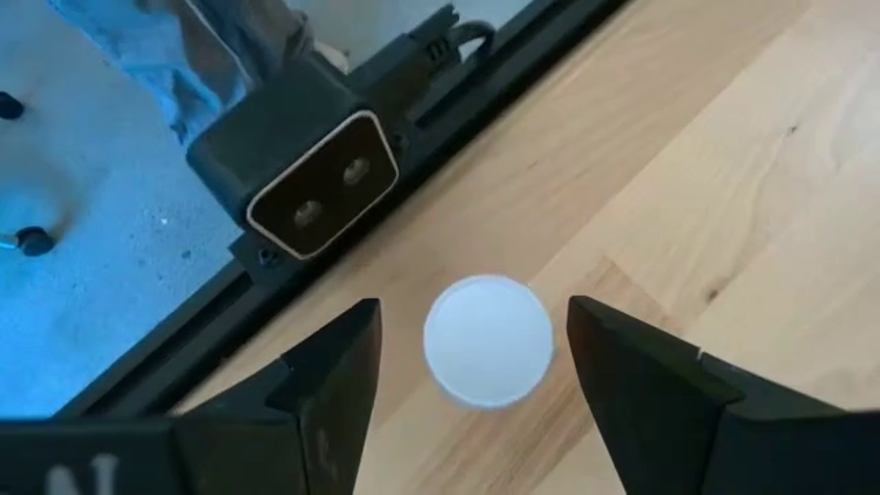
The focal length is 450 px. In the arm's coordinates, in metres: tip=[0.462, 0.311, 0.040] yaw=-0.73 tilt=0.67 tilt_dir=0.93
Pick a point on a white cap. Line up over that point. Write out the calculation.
White cap: at (487, 325)
Spot straight below the gripper: (482, 323)
Offset right in the image ≈ 0.001 m
Offset up in the image ≈ -0.004 m
Image right, in the arm's axes = (cos(yaw), sin(yaw)) = (cos(-0.73), sin(-0.73)) = (0.745, -0.667)
Image up, in the arm's axes = (-sin(yaw), cos(yaw)) = (0.667, 0.745)
Move = offset right × image right + offset up × image up = 0.001 × (0.745, -0.667) + (-0.004) × (0.667, 0.745) = (-0.002, -0.004) m
Goal = tip + move = (0.462, 0.311) + (-0.002, -0.004) = (0.460, 0.307) m
Length of the move = √((-0.002)² + (-0.004)²) = 0.004 m
Already lined up (within 0.02 m)? 0.004 < 0.02, so yes
